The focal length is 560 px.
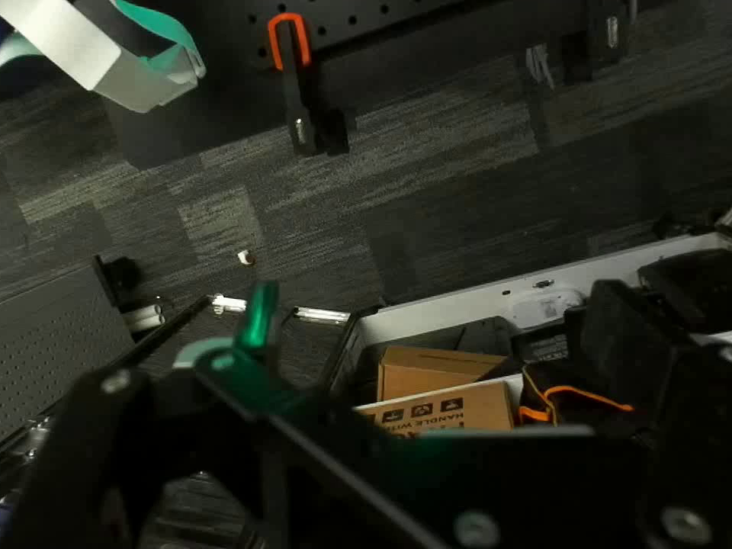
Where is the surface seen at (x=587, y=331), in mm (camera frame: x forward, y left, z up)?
(166, -64, -17)

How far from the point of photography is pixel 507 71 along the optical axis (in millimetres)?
1380

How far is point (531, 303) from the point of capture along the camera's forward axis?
1.120m

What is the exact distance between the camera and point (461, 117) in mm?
1423

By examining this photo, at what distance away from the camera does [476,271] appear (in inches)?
59.33

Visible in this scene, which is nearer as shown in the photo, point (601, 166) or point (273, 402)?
point (273, 402)

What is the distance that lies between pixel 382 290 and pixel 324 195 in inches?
12.10

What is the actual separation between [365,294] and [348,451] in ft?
4.913

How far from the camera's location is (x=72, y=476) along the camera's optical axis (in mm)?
79

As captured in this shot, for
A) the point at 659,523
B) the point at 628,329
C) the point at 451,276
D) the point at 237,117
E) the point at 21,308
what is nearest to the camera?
the point at 659,523

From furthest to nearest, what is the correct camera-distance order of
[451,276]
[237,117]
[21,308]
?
1. [451,276]
2. [21,308]
3. [237,117]

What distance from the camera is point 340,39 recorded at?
0.439 meters

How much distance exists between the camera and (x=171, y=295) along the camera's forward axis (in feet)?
5.509

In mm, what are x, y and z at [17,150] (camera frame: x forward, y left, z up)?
(1657, 1054, 375)

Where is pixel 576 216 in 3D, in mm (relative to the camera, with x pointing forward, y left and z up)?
(1426, -525, 146)

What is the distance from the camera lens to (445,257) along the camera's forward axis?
4.963 ft

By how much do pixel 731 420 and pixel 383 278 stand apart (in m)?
1.466

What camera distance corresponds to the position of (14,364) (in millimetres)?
1133

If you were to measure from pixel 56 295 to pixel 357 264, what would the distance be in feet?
2.498

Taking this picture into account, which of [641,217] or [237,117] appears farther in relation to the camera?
[641,217]

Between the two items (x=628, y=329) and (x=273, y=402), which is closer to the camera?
(x=273, y=402)

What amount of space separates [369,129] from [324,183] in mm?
188

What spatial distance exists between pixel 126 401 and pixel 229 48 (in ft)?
1.357
